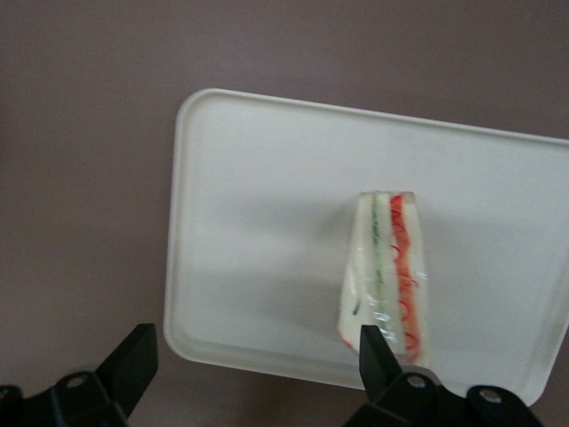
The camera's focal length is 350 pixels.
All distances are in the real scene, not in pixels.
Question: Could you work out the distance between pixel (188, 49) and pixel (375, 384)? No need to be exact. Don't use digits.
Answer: Twenty-nine centimetres

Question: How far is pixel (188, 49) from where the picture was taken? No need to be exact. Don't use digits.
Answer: Thirty centimetres

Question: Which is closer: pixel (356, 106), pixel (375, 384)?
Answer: Pixel (375, 384)

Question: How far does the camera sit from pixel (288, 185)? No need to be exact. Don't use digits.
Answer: Thirty-two centimetres

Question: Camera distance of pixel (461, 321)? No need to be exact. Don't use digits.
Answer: Thirty-three centimetres

